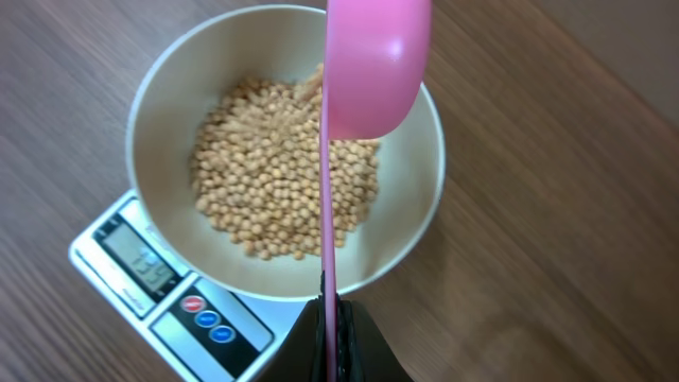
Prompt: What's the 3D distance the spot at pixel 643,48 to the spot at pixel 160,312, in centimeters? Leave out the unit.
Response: 53.8

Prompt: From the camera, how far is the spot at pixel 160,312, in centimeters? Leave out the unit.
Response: 23.2

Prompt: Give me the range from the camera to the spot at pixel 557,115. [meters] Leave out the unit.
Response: 0.342

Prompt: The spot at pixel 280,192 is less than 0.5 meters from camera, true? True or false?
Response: true

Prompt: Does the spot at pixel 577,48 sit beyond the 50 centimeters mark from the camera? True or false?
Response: false

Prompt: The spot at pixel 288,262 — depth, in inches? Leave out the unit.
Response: 8.7

